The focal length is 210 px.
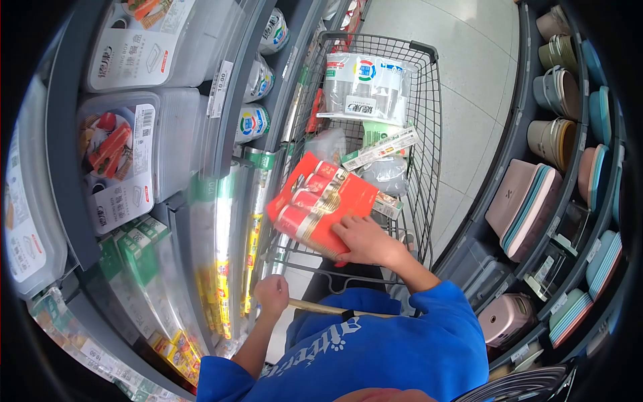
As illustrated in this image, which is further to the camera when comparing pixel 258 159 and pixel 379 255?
pixel 258 159

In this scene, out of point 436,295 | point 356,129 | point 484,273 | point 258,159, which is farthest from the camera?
point 484,273

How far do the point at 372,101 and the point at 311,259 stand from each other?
59.31 inches

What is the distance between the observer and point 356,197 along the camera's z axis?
0.600 meters

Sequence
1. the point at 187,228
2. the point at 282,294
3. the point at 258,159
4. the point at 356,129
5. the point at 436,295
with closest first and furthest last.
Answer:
the point at 436,295, the point at 187,228, the point at 282,294, the point at 258,159, the point at 356,129

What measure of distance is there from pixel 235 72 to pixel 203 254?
476mm

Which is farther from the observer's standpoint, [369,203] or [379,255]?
[369,203]

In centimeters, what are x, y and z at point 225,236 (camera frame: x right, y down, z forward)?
(-26.9, 7.8, 54.0)

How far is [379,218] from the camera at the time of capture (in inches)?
27.44

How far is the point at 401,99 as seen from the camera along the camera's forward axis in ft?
2.155

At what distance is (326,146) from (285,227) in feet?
1.048

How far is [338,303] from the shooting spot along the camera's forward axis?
0.597m

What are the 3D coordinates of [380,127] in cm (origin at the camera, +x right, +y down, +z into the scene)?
(23.0, -30.6, 71.5)

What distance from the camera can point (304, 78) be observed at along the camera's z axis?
2.286 ft

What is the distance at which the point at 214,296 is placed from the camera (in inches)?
25.23

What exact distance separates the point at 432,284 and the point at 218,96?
561 millimetres

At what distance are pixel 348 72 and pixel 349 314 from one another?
0.769 metres

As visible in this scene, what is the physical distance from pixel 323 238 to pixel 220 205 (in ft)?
0.917

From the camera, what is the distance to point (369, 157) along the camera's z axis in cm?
75.1

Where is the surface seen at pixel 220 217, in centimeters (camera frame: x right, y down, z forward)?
(-26.3, 2.3, 50.5)

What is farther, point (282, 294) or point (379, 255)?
point (282, 294)

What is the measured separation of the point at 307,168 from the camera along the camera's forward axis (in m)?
0.632

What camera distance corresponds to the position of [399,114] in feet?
2.247
